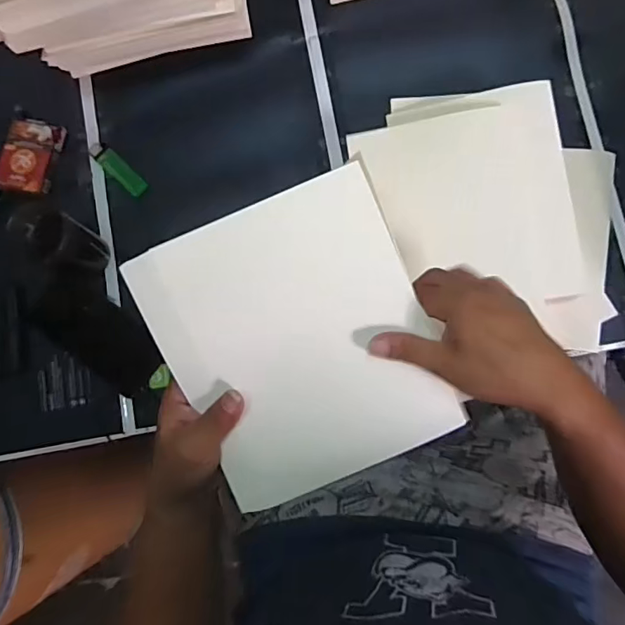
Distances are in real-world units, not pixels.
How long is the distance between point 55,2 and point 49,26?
0.024 metres

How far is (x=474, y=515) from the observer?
52.1 centimetres

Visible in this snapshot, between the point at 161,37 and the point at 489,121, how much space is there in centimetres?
34.3

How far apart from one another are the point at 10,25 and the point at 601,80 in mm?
612

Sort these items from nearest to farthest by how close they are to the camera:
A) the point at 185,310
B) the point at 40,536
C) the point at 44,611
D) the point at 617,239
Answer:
1. the point at 185,310
2. the point at 617,239
3. the point at 40,536
4. the point at 44,611

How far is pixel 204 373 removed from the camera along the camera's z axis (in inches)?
14.45

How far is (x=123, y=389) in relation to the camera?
1.793ft

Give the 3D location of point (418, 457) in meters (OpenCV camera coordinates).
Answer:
(0.119, 0.163, 0.547)

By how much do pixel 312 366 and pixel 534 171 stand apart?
0.302 meters

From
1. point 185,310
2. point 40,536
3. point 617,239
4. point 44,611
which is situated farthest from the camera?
point 44,611

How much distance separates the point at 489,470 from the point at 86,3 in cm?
63.1

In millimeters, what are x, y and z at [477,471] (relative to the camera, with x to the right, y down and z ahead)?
(183, 176, 539)

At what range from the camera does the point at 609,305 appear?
1.649 ft

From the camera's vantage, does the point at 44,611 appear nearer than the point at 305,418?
No

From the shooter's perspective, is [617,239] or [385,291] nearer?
[385,291]

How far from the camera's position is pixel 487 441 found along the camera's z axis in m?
0.552

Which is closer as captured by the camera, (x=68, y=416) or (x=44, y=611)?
(x=68, y=416)

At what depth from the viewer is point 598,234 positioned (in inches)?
20.40

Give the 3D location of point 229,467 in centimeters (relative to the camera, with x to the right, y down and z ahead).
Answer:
(-6.6, 12.2, 38.4)

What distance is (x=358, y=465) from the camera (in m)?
0.376

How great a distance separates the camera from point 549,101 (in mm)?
481

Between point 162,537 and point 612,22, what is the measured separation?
27.76 inches

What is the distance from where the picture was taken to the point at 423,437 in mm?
372
